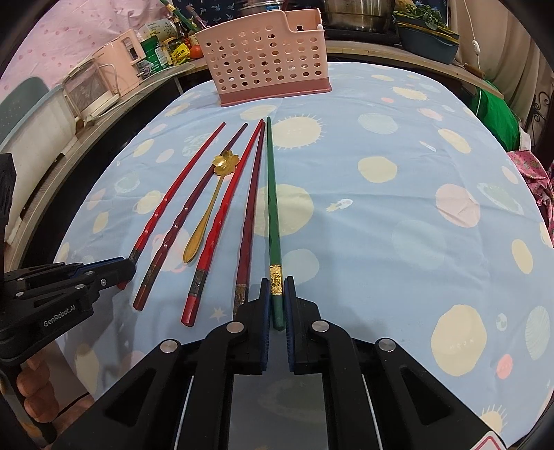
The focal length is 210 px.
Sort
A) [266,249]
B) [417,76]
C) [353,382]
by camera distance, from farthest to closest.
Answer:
[417,76], [266,249], [353,382]

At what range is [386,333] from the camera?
0.100 meters

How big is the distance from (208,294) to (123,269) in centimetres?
8.2

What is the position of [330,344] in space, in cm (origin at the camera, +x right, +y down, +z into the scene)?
(1.7, 3.7, 6.3)

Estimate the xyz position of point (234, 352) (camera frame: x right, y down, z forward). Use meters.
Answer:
(-0.015, 0.041, 0.065)

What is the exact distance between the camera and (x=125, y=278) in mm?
142

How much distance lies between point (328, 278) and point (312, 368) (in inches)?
2.76

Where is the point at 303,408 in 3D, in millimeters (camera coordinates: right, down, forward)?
(13, 94, 86)

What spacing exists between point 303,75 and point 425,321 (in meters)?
0.334

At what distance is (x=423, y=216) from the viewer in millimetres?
133

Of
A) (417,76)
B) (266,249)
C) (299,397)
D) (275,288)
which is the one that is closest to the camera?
(299,397)

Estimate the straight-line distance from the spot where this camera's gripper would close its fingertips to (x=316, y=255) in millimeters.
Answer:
33

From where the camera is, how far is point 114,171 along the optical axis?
10.96 inches

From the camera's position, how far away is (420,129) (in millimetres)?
189

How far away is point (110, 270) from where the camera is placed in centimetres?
12.9

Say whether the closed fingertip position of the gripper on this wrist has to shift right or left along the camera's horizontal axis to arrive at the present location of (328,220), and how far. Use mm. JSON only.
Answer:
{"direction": "right", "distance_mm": 34}

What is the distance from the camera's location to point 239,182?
18.7cm

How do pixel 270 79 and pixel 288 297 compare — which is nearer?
pixel 288 297

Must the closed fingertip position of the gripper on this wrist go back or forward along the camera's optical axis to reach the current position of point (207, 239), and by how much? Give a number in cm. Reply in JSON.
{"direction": "forward", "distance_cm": 2.5}

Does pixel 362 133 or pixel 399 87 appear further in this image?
pixel 399 87

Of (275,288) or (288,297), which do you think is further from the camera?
(275,288)

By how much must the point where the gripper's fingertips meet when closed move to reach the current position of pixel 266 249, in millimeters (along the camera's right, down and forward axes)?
(-9, -25, 16)

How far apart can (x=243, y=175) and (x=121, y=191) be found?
7.36 inches

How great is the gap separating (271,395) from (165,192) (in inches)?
8.20

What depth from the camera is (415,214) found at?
0.136 meters

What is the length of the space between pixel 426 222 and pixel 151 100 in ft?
2.538

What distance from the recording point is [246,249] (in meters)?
0.146
